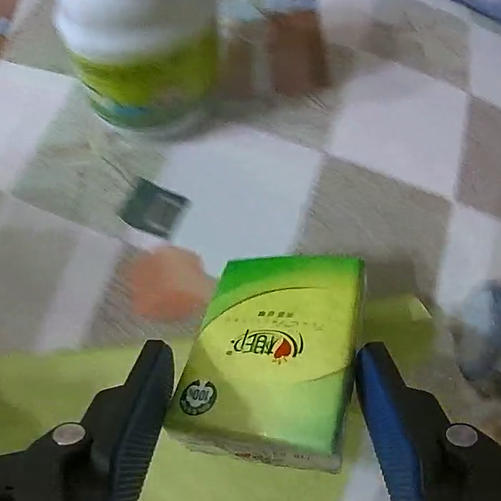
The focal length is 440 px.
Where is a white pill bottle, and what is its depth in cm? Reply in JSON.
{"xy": [138, 17], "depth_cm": 11.8}
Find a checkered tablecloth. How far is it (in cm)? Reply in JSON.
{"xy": [395, 131], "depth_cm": 19.4}
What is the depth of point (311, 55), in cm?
20.7
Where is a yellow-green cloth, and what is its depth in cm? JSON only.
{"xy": [23, 396], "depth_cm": 14.3}
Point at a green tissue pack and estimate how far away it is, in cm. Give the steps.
Location: (281, 353)
Edge pixels: (193, 345), (352, 366)
Span in pixels = √((352 − 193)² + (366 − 345)²) = 160 px
Real span ≈ 4.3 cm
Depth = focal length × real span ÷ span in pixels = 440 × 4.3 ÷ 160 = 11.8 cm
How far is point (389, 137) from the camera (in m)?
0.193
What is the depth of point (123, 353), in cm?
15.3
